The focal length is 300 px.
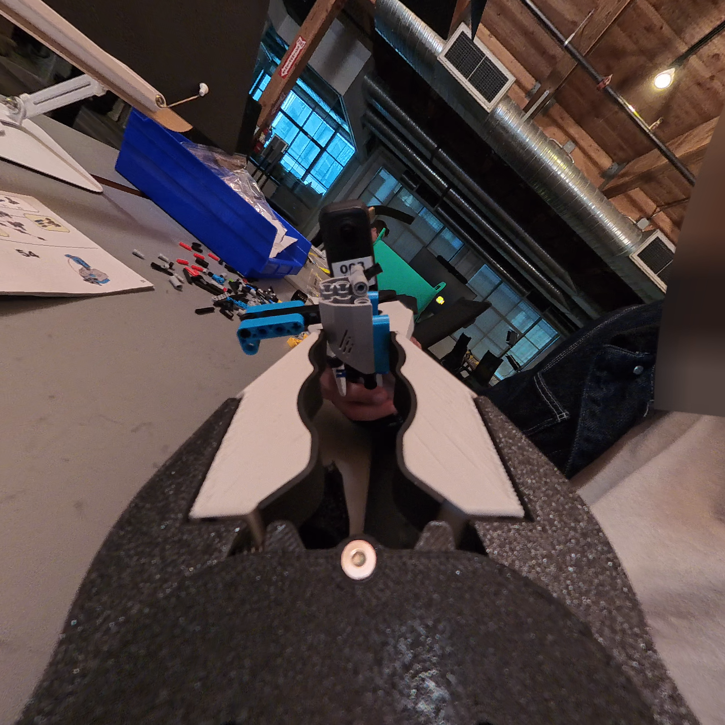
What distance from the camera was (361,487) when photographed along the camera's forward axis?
289 millimetres

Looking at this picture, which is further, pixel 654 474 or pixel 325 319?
pixel 654 474

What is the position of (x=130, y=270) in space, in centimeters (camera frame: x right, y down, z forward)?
(-22.7, -9.0, 29.8)

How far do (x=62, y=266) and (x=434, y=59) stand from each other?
397.5 cm

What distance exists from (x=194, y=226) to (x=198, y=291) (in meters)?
0.204

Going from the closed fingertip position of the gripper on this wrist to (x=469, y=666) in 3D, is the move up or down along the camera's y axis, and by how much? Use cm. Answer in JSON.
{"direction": "down", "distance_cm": 5.5}

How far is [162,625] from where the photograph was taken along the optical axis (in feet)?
0.144

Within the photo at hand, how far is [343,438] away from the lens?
13.31 inches

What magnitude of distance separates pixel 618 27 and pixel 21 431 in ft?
13.500

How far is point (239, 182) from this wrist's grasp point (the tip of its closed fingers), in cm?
57.2

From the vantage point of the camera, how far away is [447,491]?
6.7 cm

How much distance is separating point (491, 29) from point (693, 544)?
4899mm

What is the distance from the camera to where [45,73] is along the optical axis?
251.4 cm

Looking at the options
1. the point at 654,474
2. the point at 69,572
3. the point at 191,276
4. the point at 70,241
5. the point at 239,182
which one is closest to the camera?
the point at 69,572

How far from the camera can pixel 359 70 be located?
464.0 cm

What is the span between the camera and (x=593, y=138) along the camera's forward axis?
11.124 feet

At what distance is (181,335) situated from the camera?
28.0 cm

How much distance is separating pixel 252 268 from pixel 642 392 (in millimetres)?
524

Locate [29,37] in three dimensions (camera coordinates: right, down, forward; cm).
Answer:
(-264.0, -257.2, 241.0)

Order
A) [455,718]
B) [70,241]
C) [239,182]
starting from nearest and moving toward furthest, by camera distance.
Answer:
[455,718], [70,241], [239,182]

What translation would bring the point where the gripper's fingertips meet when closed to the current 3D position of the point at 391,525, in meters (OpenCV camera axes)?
(0.023, 0.146, 0.092)

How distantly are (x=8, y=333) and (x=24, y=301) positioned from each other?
0.036m

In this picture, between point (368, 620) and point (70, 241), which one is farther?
point (70, 241)

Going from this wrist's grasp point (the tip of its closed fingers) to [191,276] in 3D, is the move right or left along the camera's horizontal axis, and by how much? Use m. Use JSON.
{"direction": "left", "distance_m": 0.212}

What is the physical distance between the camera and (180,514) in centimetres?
6.2

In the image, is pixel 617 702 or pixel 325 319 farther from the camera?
pixel 325 319

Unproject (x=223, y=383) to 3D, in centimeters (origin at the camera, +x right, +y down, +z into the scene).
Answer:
(-12.2, 1.8, 26.8)
